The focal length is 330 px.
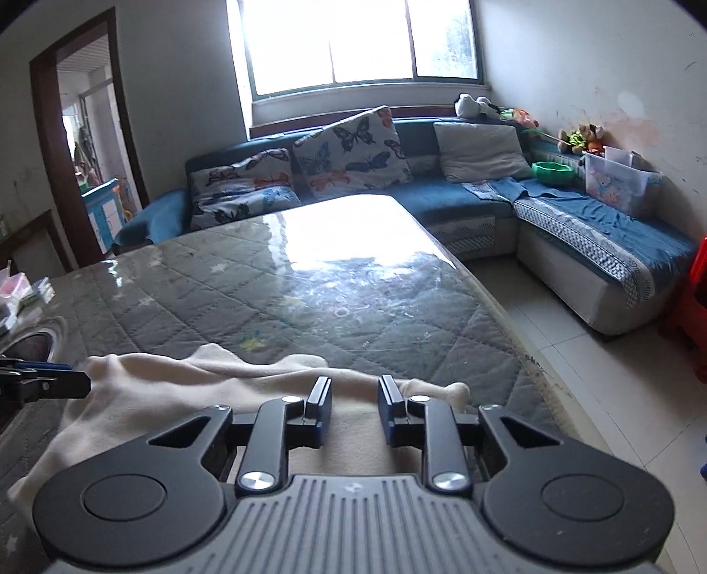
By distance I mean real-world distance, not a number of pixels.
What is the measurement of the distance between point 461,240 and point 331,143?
89.6 cm

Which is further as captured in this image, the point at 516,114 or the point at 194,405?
the point at 516,114

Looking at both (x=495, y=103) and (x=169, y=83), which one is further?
(x=495, y=103)

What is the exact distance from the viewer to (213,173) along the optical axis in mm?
1636

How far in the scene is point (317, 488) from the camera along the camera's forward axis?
2.14 inches

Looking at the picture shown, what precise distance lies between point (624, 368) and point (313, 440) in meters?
1.33

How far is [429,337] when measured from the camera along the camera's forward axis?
9.02 inches

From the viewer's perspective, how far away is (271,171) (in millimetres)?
1686

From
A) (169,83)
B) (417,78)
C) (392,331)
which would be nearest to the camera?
(392,331)

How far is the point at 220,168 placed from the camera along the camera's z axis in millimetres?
1639

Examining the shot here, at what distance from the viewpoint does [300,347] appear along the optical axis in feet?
0.78

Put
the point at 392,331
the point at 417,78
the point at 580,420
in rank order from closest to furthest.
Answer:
the point at 580,420, the point at 392,331, the point at 417,78

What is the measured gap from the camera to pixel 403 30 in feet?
6.54

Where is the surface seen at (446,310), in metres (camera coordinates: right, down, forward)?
(0.073, 0.002, 0.253)

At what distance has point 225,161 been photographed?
66.99 inches

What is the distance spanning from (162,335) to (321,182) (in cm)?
161.6

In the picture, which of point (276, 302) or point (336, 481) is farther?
point (276, 302)

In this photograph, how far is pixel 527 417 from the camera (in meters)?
0.16

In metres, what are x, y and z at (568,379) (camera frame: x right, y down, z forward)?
(0.741, 0.249, 0.939)

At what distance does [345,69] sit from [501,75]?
1.30m

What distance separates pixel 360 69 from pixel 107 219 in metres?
2.81

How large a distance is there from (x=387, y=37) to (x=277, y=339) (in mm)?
2913

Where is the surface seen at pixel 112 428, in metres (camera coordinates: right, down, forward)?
(-0.151, 0.075, 0.152)
